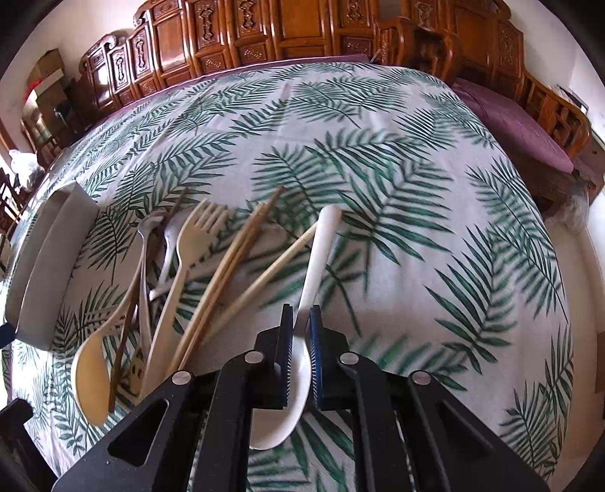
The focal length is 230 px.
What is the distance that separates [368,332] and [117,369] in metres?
0.180

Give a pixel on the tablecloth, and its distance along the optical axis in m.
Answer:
[396, 235], 0.151 m

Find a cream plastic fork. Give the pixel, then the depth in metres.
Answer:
(189, 246), 0.150 metres

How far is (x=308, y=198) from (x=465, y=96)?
0.702 m

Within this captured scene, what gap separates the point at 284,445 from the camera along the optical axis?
9.5 cm

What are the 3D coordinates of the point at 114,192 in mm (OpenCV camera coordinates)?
(-247, -84, 226)

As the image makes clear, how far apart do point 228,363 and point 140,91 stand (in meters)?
1.650

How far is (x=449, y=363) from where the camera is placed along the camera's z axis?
0.348 feet

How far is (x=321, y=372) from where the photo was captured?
7.5 cm

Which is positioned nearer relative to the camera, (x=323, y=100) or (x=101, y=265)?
(x=101, y=265)

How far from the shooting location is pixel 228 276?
0.145 m

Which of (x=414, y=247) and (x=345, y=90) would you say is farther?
(x=345, y=90)

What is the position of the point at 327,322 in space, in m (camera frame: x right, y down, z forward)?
(0.015, 0.038, 0.128)

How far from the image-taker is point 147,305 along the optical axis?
13.7cm

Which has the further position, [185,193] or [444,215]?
[185,193]

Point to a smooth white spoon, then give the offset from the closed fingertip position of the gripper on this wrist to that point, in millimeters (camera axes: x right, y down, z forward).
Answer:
[321, 246], offset (11, -42, 12)

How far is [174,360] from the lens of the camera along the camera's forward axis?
11.8 cm

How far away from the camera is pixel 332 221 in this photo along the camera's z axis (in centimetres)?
14.8

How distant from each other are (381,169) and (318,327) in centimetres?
14.8

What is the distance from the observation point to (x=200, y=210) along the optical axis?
160 millimetres
